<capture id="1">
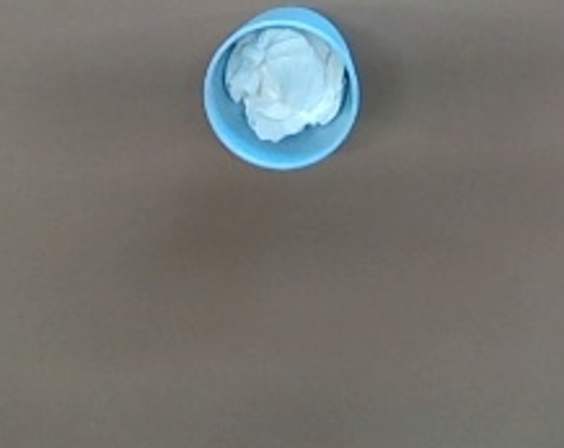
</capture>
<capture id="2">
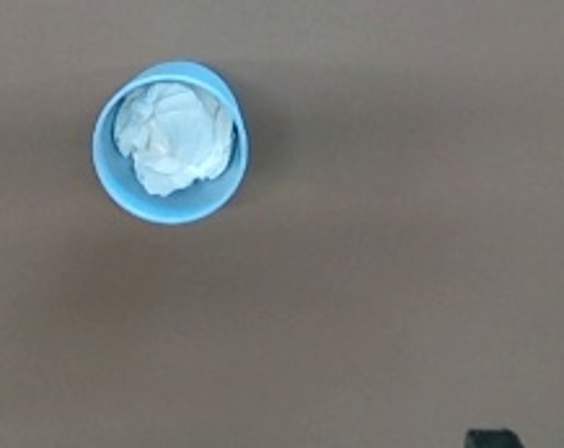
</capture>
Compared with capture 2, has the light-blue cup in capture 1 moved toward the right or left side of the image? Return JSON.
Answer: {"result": "right"}
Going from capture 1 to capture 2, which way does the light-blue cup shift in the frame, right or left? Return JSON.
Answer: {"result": "left"}
